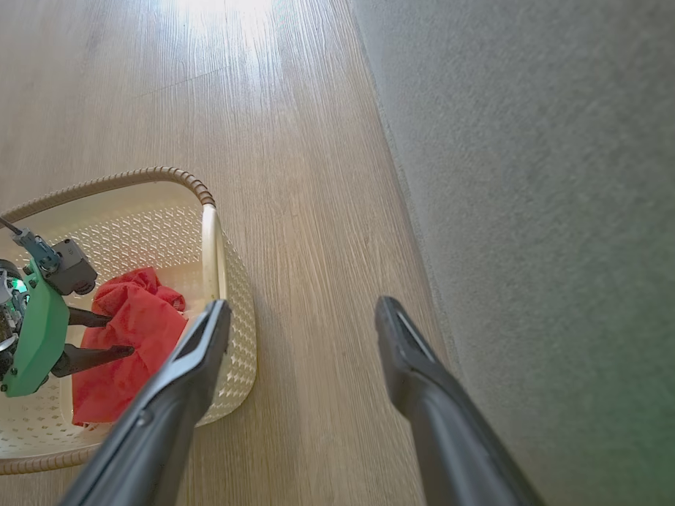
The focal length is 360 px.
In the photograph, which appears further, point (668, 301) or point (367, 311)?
point (367, 311)

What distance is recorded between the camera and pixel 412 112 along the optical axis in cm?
22.0

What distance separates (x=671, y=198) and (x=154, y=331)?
1.251 ft

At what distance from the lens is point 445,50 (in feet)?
0.527

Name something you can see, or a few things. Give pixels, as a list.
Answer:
- basket (123, 180)

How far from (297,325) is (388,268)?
11.6cm

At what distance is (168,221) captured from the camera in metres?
0.320

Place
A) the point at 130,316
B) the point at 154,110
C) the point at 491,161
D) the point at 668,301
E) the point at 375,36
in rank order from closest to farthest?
1. the point at 668,301
2. the point at 491,161
3. the point at 375,36
4. the point at 130,316
5. the point at 154,110

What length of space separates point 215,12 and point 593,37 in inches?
29.10

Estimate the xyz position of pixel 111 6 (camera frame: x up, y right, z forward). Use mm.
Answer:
(540, -492, 731)

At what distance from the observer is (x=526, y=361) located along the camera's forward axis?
0.443ft

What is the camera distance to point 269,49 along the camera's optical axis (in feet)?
1.898

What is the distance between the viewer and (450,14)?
0.496 ft

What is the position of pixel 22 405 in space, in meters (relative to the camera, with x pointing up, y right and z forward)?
(-0.160, -0.328, 0.341)

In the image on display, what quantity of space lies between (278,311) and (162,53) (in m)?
0.549

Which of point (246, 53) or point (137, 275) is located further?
point (246, 53)

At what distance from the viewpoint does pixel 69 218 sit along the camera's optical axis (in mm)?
313

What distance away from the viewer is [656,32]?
0.254 ft
